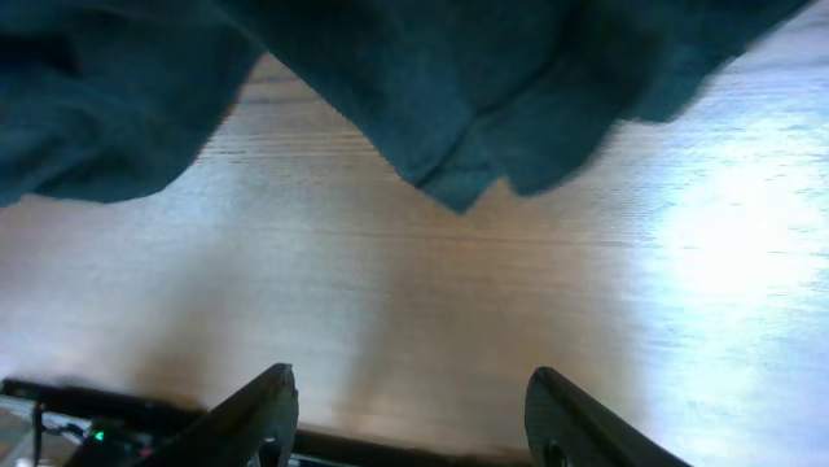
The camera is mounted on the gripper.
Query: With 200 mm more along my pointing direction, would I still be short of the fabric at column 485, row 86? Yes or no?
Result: No
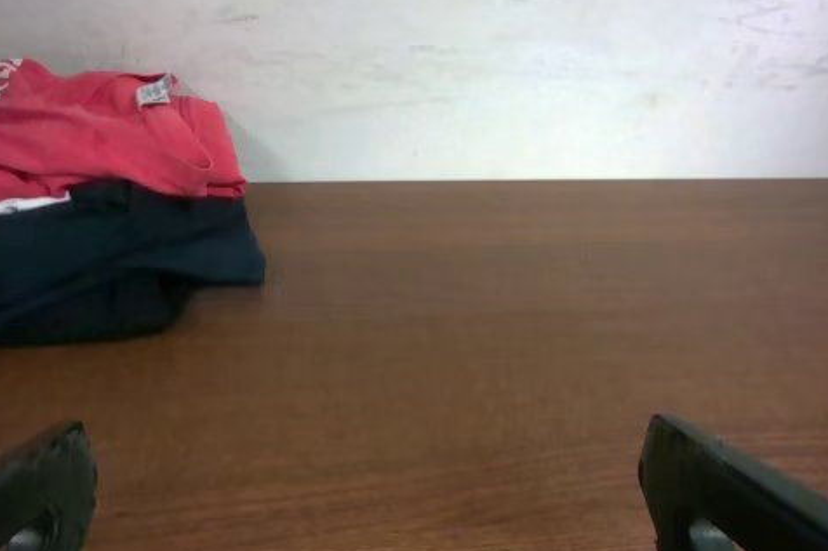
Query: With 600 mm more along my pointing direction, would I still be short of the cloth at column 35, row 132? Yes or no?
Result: No
